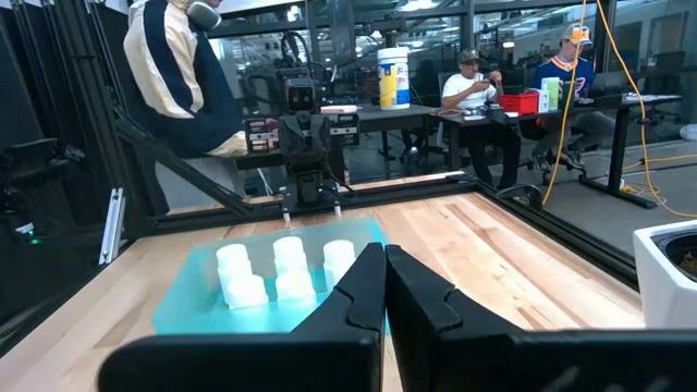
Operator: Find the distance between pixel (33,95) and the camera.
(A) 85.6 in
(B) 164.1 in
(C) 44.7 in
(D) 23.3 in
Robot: A
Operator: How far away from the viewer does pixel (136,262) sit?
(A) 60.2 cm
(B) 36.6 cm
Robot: A
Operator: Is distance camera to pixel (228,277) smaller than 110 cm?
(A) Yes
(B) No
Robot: A
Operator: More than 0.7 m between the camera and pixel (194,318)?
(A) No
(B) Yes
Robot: A
